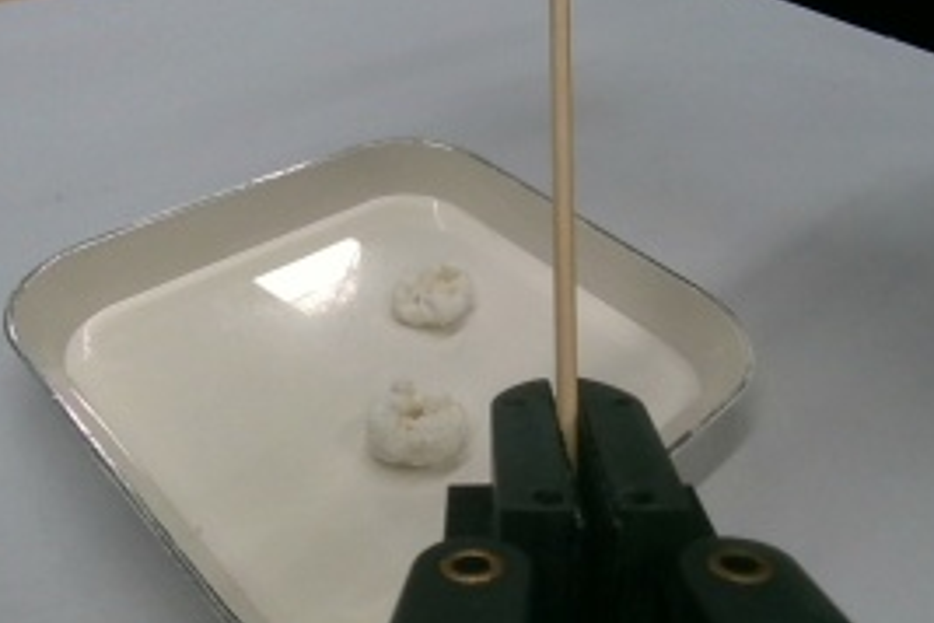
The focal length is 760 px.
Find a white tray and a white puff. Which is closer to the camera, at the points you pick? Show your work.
White tray: at (208, 337), depth ≈ 20.8 cm
White puff: at (418, 421), depth ≈ 17.8 cm
Depths: 17.8 < 20.8
Closer: white puff
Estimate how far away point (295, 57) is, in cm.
34.4
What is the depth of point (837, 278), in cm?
25.8
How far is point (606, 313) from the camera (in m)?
0.229
